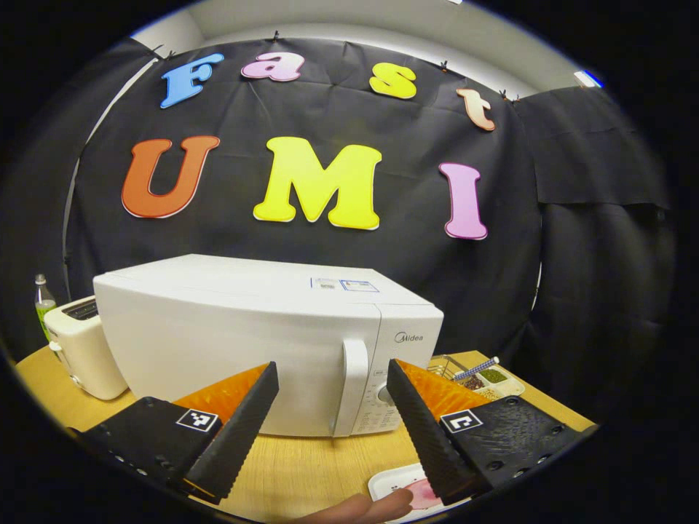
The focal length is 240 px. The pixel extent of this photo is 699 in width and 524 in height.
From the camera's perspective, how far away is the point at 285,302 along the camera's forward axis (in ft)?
0.67

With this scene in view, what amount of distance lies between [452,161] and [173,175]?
33.93 inches

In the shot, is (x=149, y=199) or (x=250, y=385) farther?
(x=149, y=199)

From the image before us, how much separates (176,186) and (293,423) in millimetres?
664

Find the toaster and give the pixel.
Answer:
[82, 349]

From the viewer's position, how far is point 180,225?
48.9cm

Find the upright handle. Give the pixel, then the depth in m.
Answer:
(352, 386), 0.188 m

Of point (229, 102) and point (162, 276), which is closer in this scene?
point (162, 276)

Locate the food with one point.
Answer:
(422,495)

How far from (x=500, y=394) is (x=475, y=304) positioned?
424 millimetres

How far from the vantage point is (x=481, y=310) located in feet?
2.35

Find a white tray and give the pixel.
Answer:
(388, 482)

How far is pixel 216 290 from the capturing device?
0.20 meters

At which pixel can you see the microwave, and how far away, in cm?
[253, 342], 18.8 cm

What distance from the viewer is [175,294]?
0.17m

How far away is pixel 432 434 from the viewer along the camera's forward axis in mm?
61

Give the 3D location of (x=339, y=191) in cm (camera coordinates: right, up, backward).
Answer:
(-2.5, 21.6, -60.4)

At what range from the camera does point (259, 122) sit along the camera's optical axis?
53.4cm

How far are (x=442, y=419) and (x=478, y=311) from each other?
783mm

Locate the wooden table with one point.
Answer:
[304,473]

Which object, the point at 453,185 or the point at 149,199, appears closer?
the point at 149,199

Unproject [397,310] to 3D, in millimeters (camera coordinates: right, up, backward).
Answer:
(47, -53, -218)

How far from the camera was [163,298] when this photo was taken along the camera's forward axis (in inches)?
6.49
